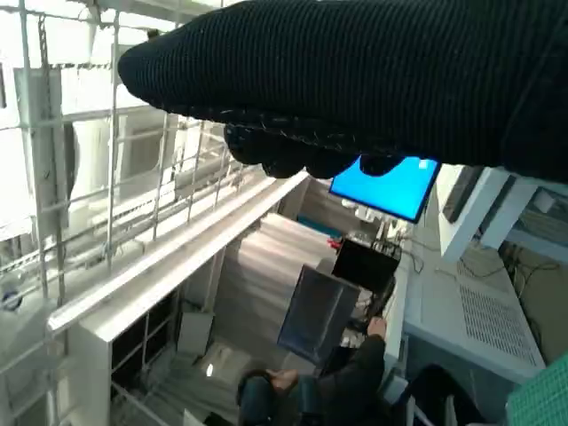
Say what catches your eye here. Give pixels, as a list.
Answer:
- seated person [342,382]

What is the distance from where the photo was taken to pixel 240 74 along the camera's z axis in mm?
67

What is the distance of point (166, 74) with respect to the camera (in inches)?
2.92

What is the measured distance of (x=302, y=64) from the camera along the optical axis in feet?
0.203

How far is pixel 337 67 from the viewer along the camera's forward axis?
0.060m

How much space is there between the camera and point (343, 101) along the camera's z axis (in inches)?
2.43
